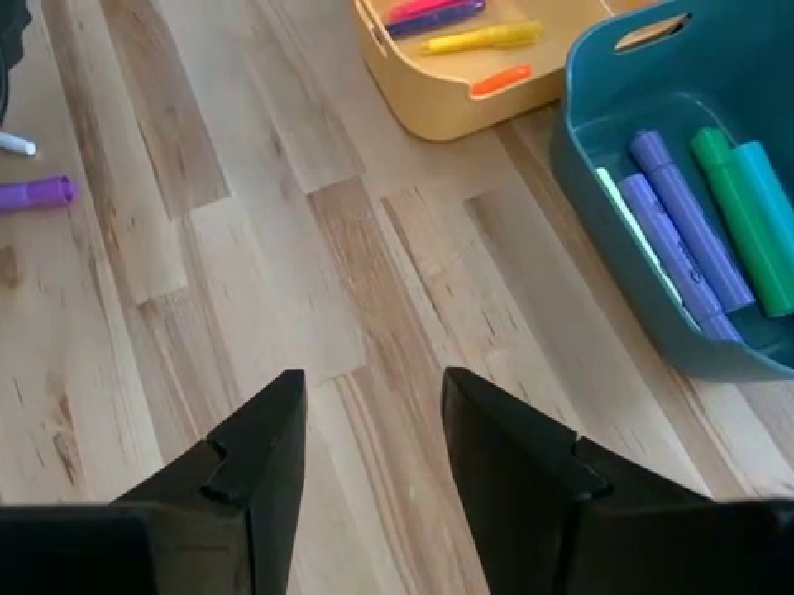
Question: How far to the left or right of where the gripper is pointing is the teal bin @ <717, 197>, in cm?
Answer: right 22.4 centimetres

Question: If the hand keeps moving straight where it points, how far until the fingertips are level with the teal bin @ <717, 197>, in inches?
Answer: 8.9 inches

